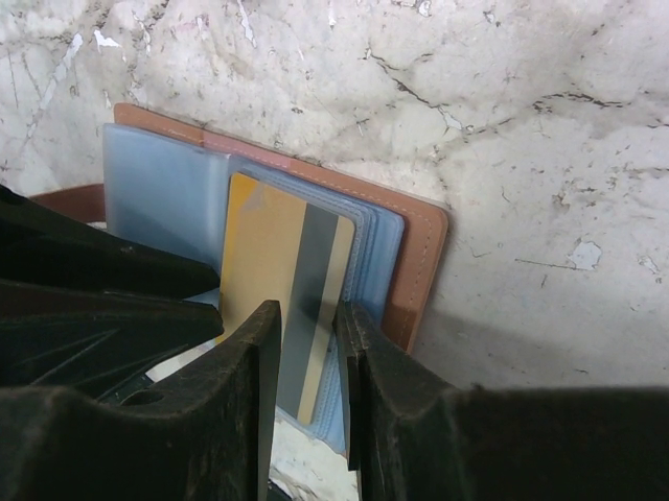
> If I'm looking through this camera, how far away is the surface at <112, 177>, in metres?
0.204 m.
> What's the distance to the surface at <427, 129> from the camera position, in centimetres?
12.8 cm.
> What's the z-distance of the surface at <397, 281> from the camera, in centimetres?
14.2 cm.
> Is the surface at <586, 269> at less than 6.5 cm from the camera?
Nope.
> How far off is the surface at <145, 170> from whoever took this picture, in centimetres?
19.1 cm.
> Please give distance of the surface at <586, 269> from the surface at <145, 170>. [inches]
6.6 in.
